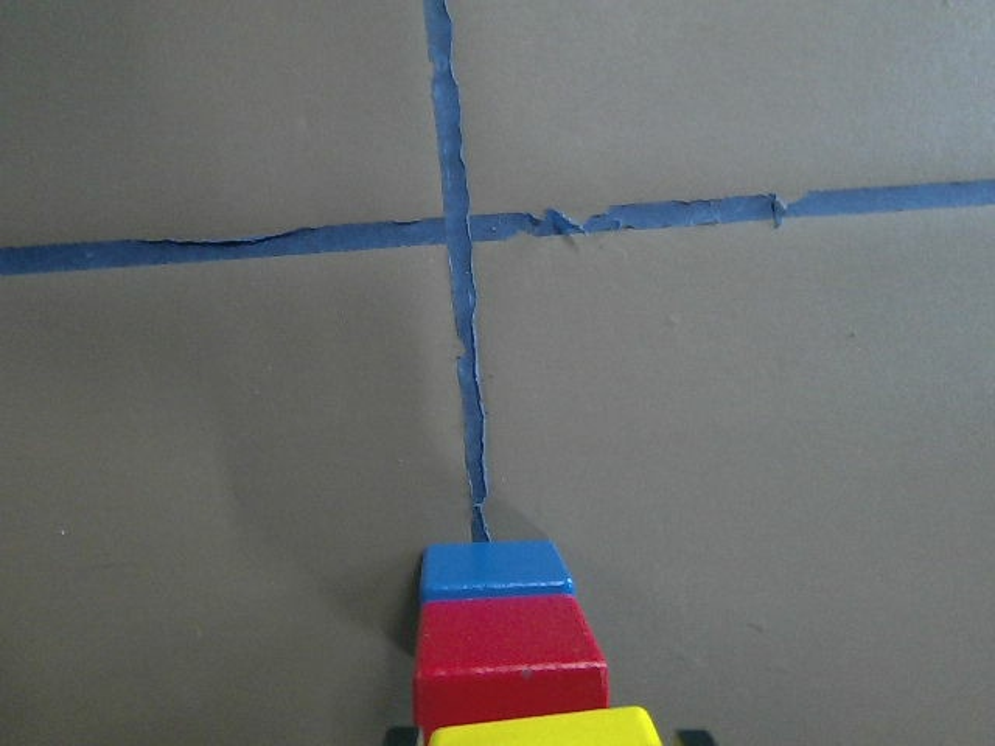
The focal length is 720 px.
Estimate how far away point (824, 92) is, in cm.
28.5
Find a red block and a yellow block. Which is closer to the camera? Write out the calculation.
Red block: pixel (499, 659), depth: about 19.3 cm
Yellow block: pixel (630, 723), depth: about 16.2 cm
Compare the depths: 16.2 < 19.3
Answer: yellow block
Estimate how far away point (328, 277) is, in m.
0.27
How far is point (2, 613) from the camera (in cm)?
26.7
